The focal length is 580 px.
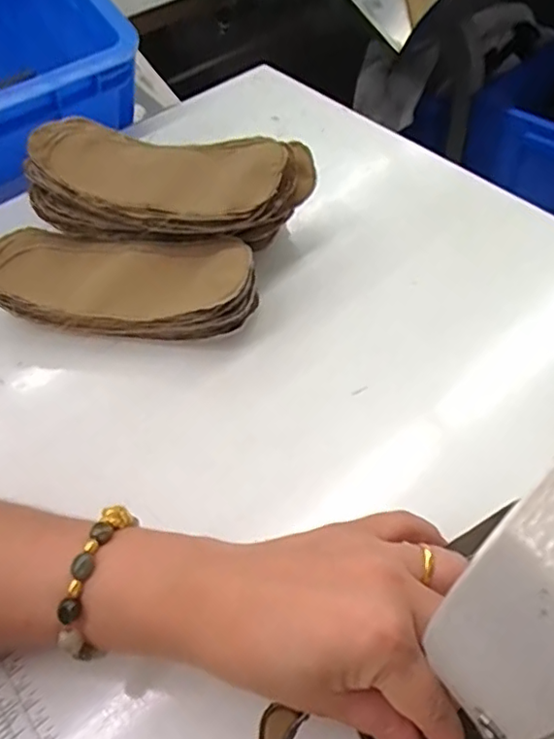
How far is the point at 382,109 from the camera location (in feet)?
4.172

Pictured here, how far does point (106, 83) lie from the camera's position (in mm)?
558

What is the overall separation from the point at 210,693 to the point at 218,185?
0.333 m

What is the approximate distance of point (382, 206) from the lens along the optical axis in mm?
511

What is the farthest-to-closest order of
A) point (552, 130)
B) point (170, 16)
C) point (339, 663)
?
1. point (552, 130)
2. point (170, 16)
3. point (339, 663)

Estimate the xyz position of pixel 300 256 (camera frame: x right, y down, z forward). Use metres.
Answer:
(0.019, -0.090, 0.473)

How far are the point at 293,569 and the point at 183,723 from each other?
0.102 m

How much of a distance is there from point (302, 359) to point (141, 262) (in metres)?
0.139

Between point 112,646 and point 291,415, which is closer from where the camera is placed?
point 112,646

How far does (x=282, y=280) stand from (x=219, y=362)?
0.094 m

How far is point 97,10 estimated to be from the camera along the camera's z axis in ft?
1.797

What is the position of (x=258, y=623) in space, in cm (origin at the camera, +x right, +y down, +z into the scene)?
(-0.8, 10.3, 23.1)

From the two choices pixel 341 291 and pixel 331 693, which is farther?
pixel 341 291

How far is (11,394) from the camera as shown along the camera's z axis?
0.398m

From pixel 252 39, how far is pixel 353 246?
1581mm

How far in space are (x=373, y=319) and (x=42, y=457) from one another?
252 mm

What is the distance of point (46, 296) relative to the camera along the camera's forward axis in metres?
0.416

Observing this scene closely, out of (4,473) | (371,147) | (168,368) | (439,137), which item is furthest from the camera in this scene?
(439,137)

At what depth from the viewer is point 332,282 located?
461 millimetres

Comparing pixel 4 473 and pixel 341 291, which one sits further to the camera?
pixel 341 291

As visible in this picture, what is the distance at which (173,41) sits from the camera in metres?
1.534

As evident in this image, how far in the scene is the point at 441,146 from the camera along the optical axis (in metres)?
1.233

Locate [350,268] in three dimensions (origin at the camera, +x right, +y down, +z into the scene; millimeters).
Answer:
(59, -80, 470)
